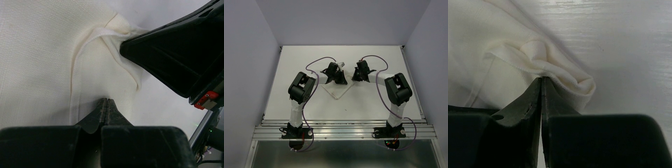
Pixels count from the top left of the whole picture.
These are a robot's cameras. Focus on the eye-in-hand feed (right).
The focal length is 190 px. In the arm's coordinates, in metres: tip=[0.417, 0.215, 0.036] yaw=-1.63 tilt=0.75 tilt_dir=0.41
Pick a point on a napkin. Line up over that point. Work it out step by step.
Napkin: at (456, 26)
Going straight down, the gripper lands at: (545, 78)
Gap right in the image ≈ -0.078 m
Gap up in the image ≈ 0.042 m
Image right, in the arm's axes = (cos(yaw), sin(yaw)) = (cos(-1.63), sin(-1.63)) = (-0.059, -0.998)
Image up, in the arm's axes = (-sin(yaw), cos(yaw)) = (0.998, -0.059)
Move = gap right * image right + gap up * image up = -0.078 * (-0.059, -0.998) + 0.042 * (0.998, -0.059) = (0.047, 0.075) m
Target = tip + move = (0.417, 0.215) + (0.047, 0.075) = (0.464, 0.290) m
Length of the move = sqrt(0.047^2 + 0.075^2) = 0.089 m
Lined up before the move (within 0.02 m)? 0.089 >= 0.02, so no
